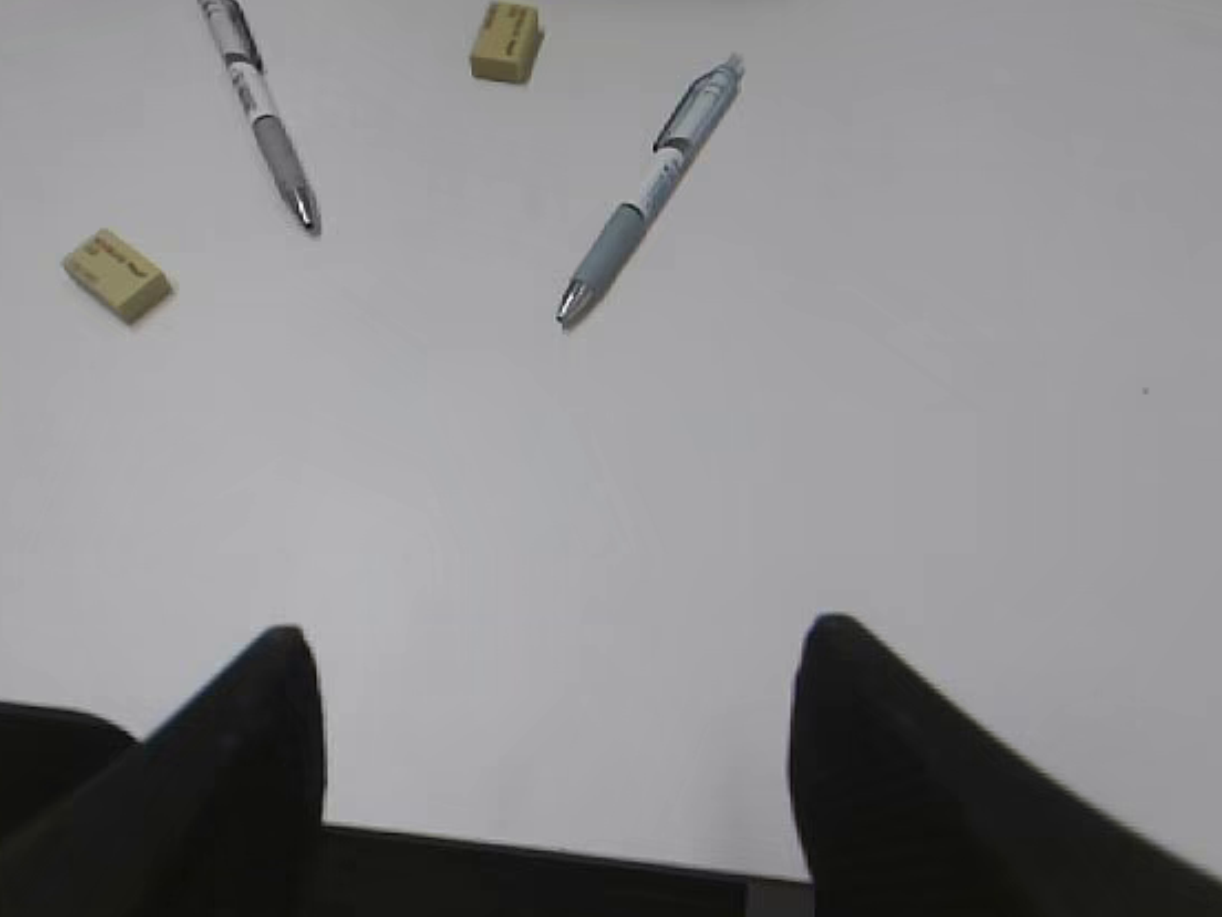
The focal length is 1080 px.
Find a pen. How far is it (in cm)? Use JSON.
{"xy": [709, 96], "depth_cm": 42.6}
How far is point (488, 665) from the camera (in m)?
0.332
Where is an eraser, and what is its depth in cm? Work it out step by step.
Pixel: (109, 269)
Opposite edges: (83, 246), (153, 304)
Span in pixels = sqrt((153 - 83)^2 + (304 - 246)^2) = 91 px
Actual span ≈ 3.3 cm
Depth = focal length * actual span / span in pixels = 1080 * 3.3 / 91 = 39.2 cm
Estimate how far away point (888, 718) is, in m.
0.095
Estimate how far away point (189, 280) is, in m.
0.399
